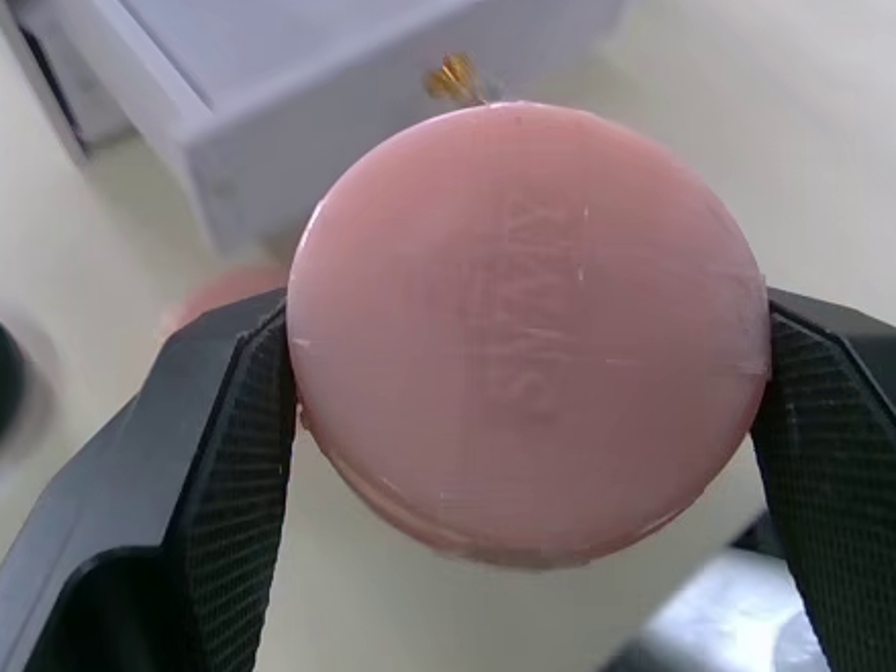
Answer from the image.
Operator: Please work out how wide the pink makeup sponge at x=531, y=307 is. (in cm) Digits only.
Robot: 4.9
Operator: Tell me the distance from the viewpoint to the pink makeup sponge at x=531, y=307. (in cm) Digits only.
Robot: 8.1
